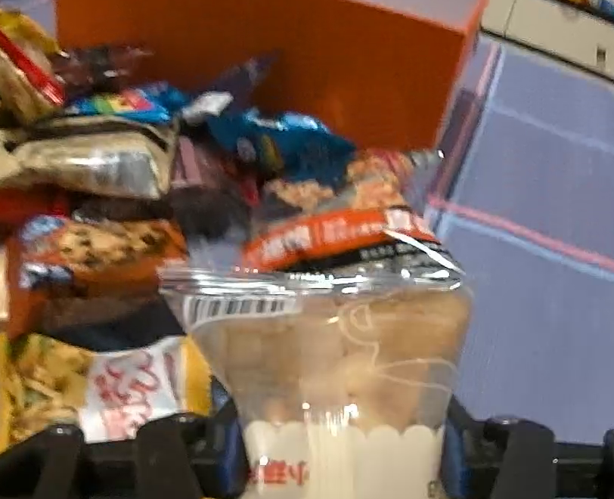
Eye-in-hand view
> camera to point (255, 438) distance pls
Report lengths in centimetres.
10.4
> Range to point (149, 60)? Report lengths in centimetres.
35.8
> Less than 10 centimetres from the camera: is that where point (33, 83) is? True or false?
false
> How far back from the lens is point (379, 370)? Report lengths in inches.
4.5
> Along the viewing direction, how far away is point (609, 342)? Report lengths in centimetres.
26.6
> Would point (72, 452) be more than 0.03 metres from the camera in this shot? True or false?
true
